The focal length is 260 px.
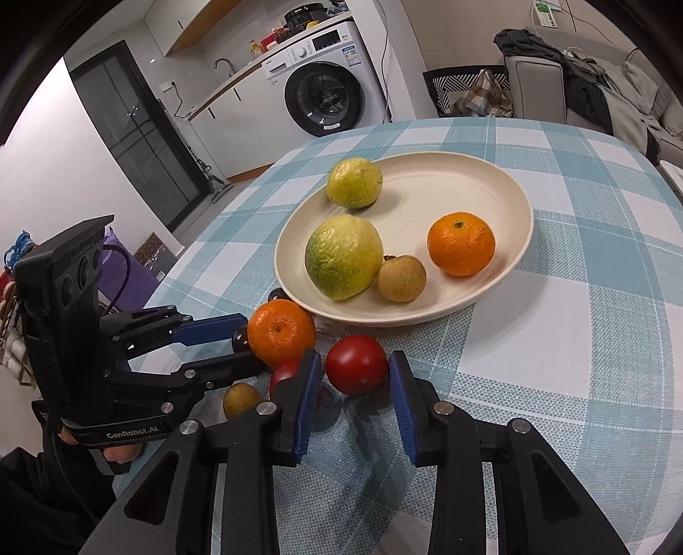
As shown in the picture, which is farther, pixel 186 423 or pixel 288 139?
pixel 288 139

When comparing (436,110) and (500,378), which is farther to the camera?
(436,110)

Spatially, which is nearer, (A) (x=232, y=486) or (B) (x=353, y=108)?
(A) (x=232, y=486)

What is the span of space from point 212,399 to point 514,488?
7.69 inches

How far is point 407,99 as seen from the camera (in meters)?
1.059

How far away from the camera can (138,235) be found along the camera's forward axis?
3.923 feet

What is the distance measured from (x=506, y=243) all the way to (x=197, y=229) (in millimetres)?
2357

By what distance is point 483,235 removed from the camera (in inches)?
5.34

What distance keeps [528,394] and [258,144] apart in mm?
2187

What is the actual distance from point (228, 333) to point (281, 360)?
62 millimetres

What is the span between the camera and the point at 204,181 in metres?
2.086

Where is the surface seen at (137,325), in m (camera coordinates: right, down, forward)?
(-0.154, 0.021, 0.138)

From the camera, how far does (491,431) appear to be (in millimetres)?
69

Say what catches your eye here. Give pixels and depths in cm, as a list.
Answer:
- washing machine [327,96]: 132.0 cm
- red fruit [357,364]: 11.8 cm
- cream plate [491,197]: 18.6 cm

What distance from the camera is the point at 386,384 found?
0.136 meters

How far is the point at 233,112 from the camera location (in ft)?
4.892

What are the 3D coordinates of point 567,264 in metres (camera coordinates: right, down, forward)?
(0.146, -0.021, 0.134)

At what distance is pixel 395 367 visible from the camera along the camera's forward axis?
0.352 feet
